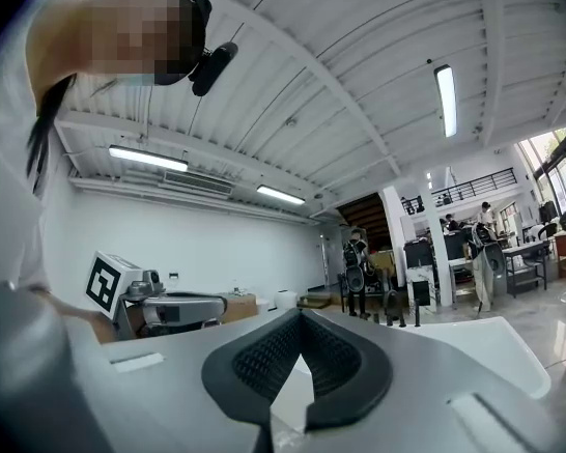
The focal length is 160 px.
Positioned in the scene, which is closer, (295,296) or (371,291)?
(371,291)

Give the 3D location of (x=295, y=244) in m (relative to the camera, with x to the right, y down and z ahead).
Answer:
(0.380, 0.526, 4.636)

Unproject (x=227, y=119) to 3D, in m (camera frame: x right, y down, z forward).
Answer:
(-0.702, -1.294, 1.685)

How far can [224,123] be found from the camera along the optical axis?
5.718 feet

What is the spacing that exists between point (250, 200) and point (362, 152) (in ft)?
8.967

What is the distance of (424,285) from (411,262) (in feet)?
2.677

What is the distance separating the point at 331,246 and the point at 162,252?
4.743 metres

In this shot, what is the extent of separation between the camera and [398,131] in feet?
5.750

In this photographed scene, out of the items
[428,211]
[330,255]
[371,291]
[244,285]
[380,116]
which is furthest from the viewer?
[330,255]

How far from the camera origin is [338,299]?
11.584ft

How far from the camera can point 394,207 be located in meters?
3.388

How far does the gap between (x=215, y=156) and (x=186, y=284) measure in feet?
7.653

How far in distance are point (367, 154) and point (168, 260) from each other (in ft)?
13.342

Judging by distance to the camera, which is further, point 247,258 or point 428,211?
point 247,258

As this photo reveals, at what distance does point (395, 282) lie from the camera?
8.888 feet

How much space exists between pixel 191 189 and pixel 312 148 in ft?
7.389

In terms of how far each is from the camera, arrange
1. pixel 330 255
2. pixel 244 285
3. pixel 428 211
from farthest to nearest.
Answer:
pixel 330 255
pixel 244 285
pixel 428 211

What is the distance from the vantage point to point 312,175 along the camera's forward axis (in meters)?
2.989

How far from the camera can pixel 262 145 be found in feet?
7.146

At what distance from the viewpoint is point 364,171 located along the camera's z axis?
283.6 centimetres

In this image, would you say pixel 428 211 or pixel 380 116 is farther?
pixel 428 211

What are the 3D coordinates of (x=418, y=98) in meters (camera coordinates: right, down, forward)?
(1.598, -1.596, 1.184)

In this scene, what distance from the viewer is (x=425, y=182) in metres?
2.211
